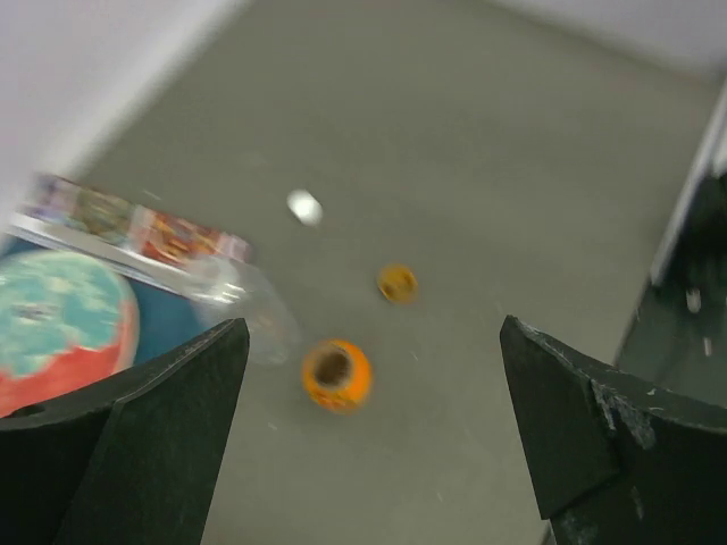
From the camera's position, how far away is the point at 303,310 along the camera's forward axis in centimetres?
51.3

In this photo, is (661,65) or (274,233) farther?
(661,65)

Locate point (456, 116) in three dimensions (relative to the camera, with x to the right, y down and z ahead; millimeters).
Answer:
(119, -216, 610)

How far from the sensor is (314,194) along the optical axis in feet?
1.86

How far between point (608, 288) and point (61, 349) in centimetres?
62.6

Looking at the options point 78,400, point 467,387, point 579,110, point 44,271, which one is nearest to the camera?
point 78,400

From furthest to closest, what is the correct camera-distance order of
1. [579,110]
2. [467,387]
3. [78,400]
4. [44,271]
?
[579,110] > [44,271] > [467,387] > [78,400]

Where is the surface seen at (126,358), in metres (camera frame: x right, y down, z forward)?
(-0.263, 0.092, 0.478)

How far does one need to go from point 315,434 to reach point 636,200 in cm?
48.2

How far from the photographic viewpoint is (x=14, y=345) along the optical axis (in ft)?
1.61

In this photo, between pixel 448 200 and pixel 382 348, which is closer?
pixel 382 348

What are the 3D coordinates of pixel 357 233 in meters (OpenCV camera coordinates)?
(-0.015, -0.049, 0.547)

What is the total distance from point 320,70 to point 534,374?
0.63m

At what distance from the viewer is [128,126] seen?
2.028ft

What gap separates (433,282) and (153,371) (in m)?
0.44

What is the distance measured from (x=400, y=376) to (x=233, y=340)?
1.202 feet

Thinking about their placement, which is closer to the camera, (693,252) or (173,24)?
(693,252)

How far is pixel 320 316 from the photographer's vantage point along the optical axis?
51.0 centimetres

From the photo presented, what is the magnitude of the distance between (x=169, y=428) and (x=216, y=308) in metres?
0.24

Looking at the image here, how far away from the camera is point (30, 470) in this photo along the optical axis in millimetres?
62

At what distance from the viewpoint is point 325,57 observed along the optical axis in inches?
25.79

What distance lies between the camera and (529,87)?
2.054 feet

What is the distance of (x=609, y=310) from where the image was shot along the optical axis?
50.4 cm
